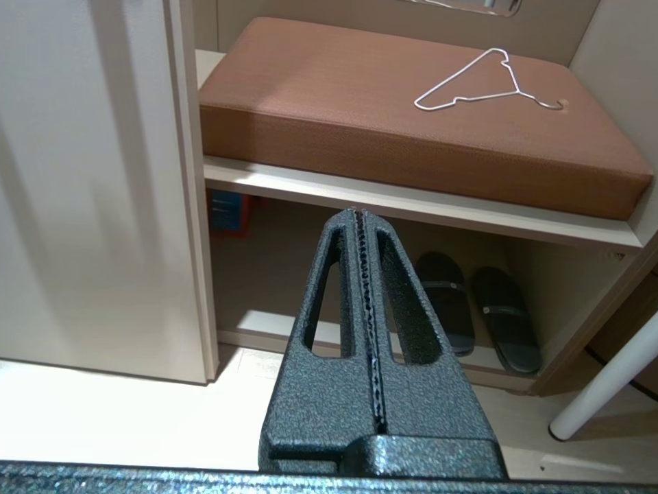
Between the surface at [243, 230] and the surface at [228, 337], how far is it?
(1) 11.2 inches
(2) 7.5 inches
1

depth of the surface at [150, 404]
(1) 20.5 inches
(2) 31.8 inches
2

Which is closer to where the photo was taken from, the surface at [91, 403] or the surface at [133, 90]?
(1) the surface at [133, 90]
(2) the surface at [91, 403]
1

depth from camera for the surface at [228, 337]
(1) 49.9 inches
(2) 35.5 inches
2

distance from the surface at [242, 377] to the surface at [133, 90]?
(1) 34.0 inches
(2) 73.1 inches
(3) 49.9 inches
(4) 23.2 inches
4

